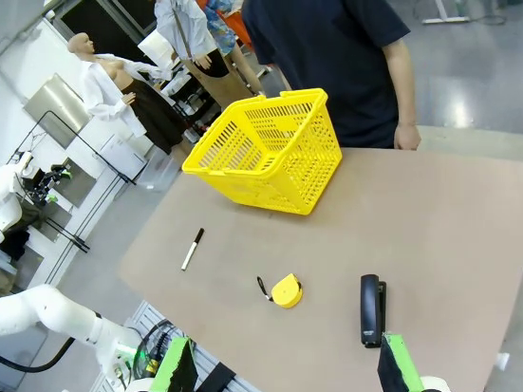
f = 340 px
* **camera depth of the black stapler:** 54 centimetres.
* **estimated depth of the yellow basket:** 97 centimetres.
* **the black stapler long side:** 12 centimetres.
